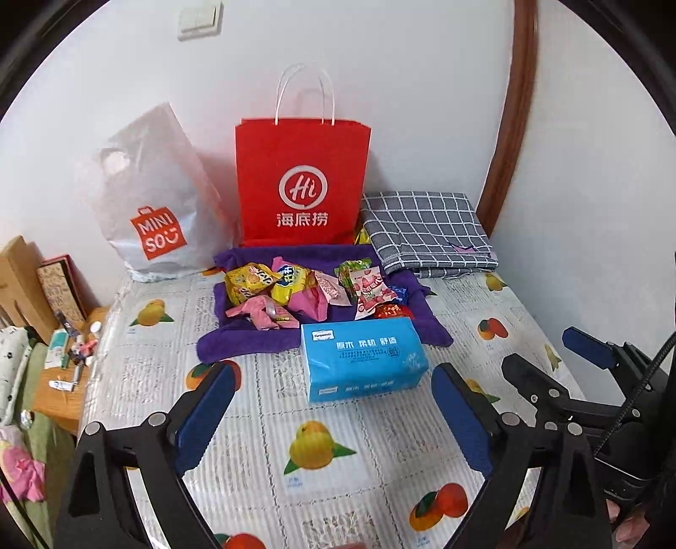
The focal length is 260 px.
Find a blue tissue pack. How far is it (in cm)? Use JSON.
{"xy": [363, 359], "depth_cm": 30.1}
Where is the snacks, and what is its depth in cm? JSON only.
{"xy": [304, 291], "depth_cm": 39.6}
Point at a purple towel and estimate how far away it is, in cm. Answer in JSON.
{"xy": [241, 342], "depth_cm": 33.7}
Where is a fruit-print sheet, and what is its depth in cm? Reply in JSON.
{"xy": [321, 460], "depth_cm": 25.6}
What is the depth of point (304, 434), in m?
0.280
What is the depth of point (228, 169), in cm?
47.8
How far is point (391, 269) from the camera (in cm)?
47.2
